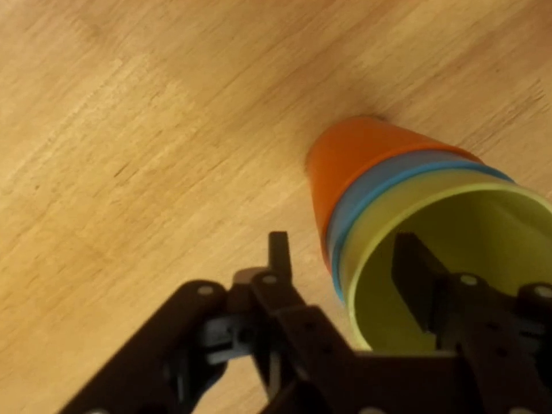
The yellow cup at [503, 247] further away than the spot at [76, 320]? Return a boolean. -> false
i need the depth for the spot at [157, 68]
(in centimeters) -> I'd say 21.5 centimeters.
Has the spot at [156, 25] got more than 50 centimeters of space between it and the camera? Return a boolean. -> false
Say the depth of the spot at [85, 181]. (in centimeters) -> 23.7 centimeters or so.
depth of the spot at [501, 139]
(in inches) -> About 10.2 inches from the camera.
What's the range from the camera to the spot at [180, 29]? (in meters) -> Somewhere near 0.208 meters.
